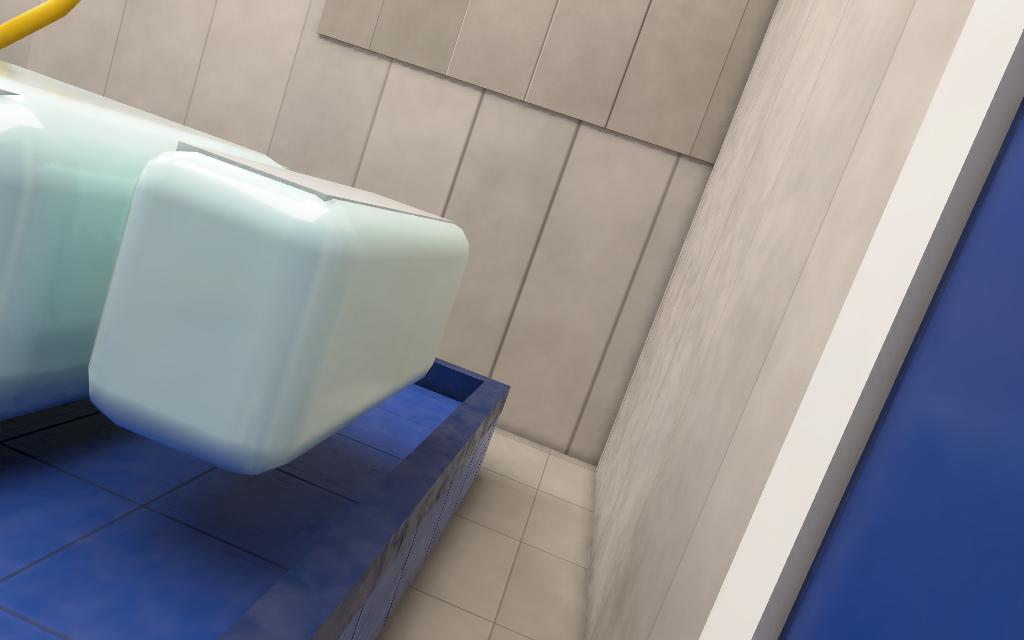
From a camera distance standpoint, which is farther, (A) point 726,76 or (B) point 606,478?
(A) point 726,76

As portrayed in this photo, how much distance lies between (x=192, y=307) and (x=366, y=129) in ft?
4.989

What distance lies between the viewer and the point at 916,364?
0.251 meters

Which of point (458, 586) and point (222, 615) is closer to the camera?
point (222, 615)

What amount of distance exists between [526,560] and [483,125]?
1236mm

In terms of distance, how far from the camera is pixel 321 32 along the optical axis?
1939 millimetres

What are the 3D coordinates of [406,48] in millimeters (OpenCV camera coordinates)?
(-314, -807, 1904)

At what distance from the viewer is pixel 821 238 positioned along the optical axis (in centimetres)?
59.9

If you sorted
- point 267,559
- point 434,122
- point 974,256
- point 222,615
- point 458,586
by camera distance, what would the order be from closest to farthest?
point 974,256
point 222,615
point 267,559
point 458,586
point 434,122

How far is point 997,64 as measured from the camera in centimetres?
25.4

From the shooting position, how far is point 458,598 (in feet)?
3.477

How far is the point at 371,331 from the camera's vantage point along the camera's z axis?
0.689 m

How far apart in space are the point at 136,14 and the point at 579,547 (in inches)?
82.29

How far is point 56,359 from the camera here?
66.9cm

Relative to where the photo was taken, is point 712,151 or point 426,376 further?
point 712,151

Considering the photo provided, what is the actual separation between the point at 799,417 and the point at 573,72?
5.555ft

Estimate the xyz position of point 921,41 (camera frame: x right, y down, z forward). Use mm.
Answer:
(339, -230, 530)

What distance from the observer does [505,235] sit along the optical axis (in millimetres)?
1922

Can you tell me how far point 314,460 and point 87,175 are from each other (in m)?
0.530

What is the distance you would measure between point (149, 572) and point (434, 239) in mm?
482

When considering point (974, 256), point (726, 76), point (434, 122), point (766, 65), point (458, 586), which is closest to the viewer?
point (974, 256)

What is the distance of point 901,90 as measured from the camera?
53.4 centimetres

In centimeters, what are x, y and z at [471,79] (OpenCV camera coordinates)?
(-11.9, -70.7, 188.3)
